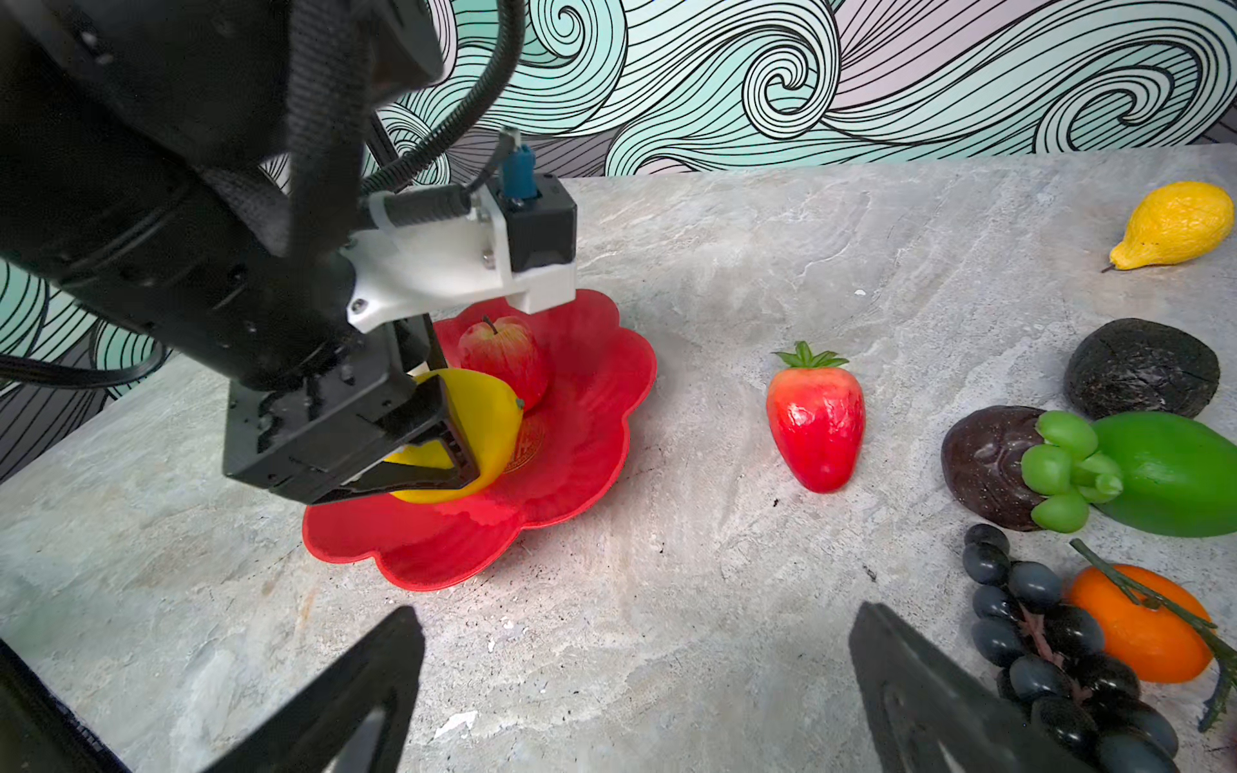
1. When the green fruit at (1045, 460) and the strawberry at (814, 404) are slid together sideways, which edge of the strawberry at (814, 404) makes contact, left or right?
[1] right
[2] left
1
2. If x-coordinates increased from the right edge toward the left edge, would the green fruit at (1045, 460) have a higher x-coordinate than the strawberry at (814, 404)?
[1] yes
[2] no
2
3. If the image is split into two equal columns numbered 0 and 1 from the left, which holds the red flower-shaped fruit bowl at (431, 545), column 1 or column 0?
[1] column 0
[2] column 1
1
